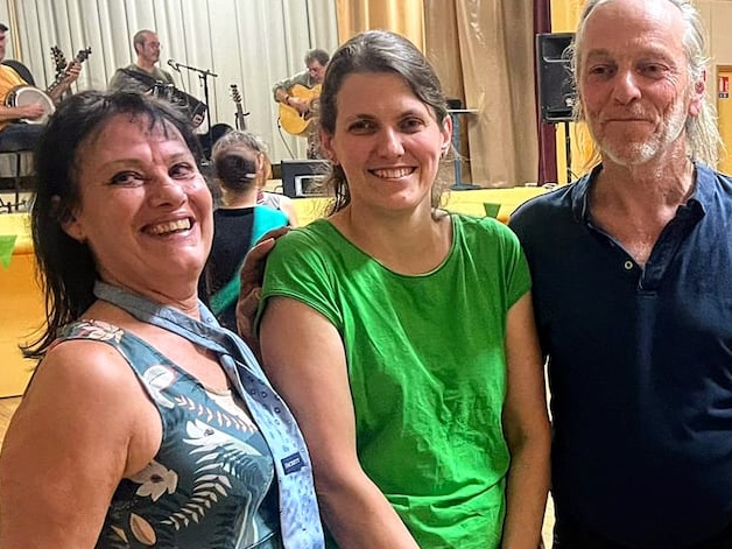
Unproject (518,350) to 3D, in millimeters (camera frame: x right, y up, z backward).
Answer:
(231, -115, -1369)

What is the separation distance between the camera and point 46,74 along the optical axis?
8395 mm

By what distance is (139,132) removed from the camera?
3.74 feet

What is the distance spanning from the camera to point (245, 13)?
9308mm

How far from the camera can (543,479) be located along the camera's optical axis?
54.3 inches

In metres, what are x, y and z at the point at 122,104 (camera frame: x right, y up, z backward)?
(-0.31, 0.22, -1.15)

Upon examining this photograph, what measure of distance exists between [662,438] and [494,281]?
357 millimetres

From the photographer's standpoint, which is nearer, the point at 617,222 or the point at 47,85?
the point at 617,222

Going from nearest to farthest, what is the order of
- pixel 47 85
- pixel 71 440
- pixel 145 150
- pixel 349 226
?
pixel 71 440 → pixel 145 150 → pixel 349 226 → pixel 47 85

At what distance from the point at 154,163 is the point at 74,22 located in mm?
8071

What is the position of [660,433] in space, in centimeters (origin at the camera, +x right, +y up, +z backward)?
(45, -24, -139)

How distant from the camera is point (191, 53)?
9.12 metres

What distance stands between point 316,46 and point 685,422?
341 inches

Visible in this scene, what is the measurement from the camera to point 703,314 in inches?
53.8

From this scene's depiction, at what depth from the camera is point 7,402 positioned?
207 inches

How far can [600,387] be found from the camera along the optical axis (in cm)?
141

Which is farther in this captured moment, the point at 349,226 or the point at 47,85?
the point at 47,85

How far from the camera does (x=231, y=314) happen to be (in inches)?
104

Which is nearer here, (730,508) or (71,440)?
(71,440)

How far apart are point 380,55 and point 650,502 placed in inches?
31.5

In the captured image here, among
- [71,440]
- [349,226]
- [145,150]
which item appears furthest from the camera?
[349,226]

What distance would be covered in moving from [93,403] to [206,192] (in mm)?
346

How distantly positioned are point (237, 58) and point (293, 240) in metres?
8.39
